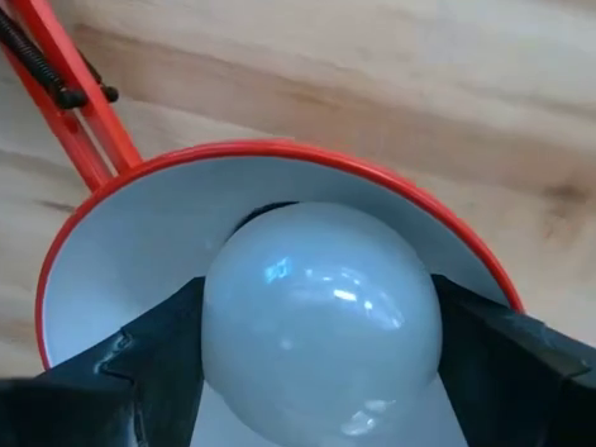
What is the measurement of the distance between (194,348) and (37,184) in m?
0.176

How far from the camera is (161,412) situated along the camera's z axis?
6.9 centimetres

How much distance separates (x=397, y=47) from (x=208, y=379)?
162mm

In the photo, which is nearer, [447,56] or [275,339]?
[275,339]

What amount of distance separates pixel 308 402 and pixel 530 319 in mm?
47

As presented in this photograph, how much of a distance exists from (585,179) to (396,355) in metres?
0.171

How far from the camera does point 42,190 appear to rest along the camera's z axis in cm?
21.0

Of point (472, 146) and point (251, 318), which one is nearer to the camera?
point (251, 318)

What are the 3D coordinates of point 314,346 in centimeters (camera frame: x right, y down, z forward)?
(0.3, 2.6, 8.6)

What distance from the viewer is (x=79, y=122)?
17.7cm

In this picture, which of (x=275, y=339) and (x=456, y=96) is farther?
(x=456, y=96)

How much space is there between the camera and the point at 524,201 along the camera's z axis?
0.205 metres

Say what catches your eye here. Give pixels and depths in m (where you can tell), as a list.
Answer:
- shade (111, 204)
- white lightbulb (313, 293): 0.086 m

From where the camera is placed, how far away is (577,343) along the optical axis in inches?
2.77

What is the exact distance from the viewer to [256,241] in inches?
3.63

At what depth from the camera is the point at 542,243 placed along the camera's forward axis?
0.211 m

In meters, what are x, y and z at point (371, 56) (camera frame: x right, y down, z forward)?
(0.033, -0.076, 0.187)

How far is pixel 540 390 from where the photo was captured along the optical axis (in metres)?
0.064
